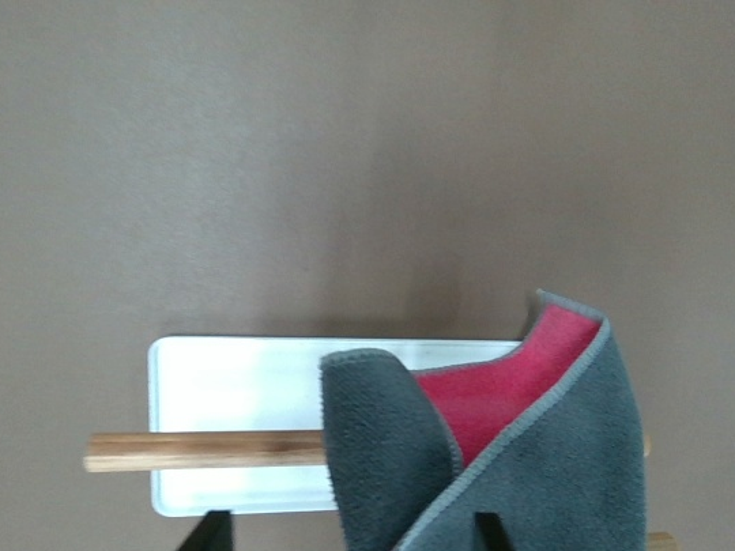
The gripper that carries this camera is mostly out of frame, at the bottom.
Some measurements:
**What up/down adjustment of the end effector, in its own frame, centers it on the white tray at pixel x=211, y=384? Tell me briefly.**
It's 2.0 centimeters up.

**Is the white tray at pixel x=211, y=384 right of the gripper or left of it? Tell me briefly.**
The white tray? left.

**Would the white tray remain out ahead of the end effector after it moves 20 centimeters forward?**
no

